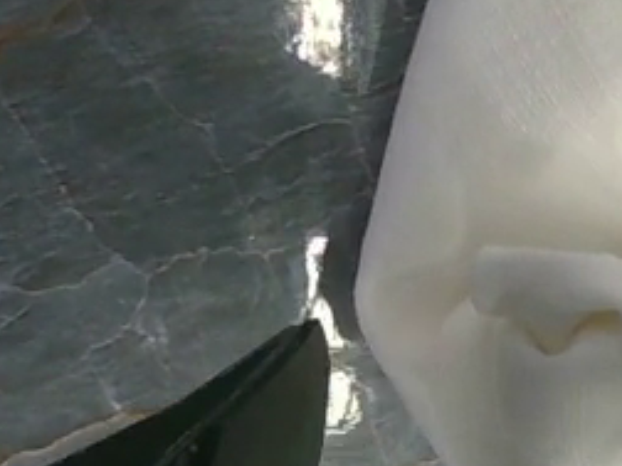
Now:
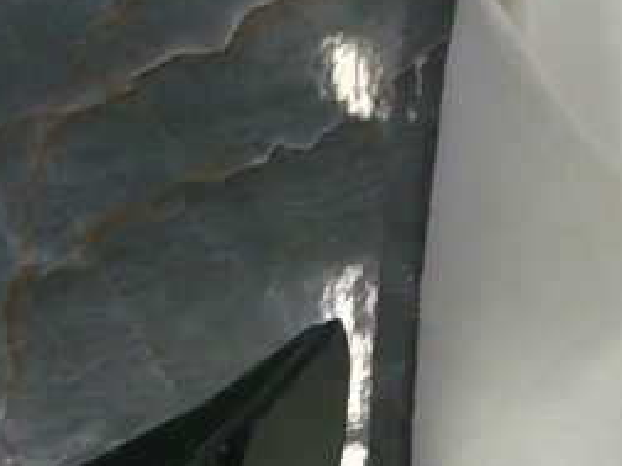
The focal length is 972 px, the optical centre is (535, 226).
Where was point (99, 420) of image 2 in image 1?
[13, 266]
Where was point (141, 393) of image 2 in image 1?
[58, 235]
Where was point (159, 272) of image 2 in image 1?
[66, 98]
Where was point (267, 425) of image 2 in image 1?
on the gripper
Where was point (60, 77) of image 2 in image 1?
out of view
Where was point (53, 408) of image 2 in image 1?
out of view
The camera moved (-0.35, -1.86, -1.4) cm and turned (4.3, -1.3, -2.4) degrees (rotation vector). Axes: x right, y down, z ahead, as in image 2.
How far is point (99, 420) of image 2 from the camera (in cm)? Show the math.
In image 1: (13, 266)
Lens distortion: small
Without the rotation = (13, 266) rotated by (-4.3, 1.3, 2.4) degrees = (36, 317)
Disparity in y = 317 - 420 = -103 px
Pixels from centre = 317 - 226 = 91 px
Depth = (focal length * move down - pixels from centre * move ahead) / disparity = (972 * (-1.86) - 91 * (-1.4)) / (-103) = (-1807.92 - (-127.4)) / (-103) = -1680.52 / (-103) = 16.3 cm
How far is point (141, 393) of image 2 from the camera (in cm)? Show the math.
In image 1: (58, 235)
Lens distortion: small
Without the rotation = (58, 235) rotated by (-4.3, 1.3, 2.4) degrees = (82, 288)
Disparity in y = 288 - 393 = -105 px
Pixels from centre = 288 - 226 = 62 px
Depth = (focal length * move down - pixels from centre * move ahead) / disparity = (972 * (-1.86) - 62 * (-1.4)) / (-105) = (-1807.92 - (-86.8)) / (-105) = -1721.12 / (-105) = 16.4 cm
